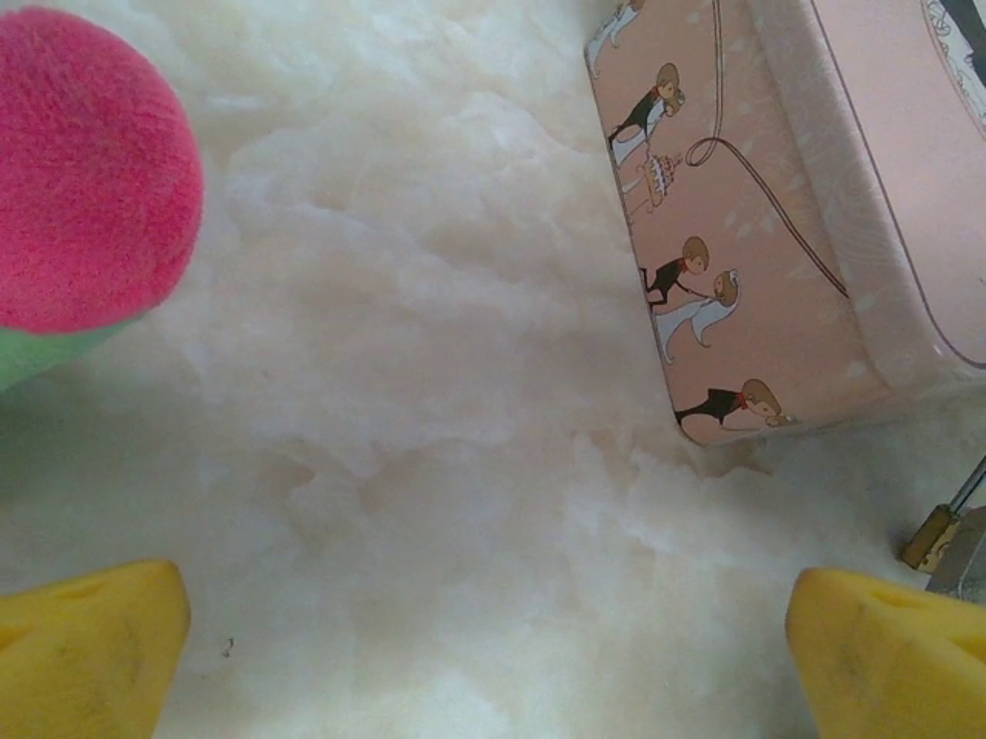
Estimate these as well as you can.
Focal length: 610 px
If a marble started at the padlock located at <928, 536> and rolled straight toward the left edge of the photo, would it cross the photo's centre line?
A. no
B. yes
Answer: B. yes
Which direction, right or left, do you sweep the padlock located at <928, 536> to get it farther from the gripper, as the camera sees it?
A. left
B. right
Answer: B. right
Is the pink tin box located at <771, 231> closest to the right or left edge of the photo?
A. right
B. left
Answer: A. right
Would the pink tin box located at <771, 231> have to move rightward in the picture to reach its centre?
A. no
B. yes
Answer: A. no
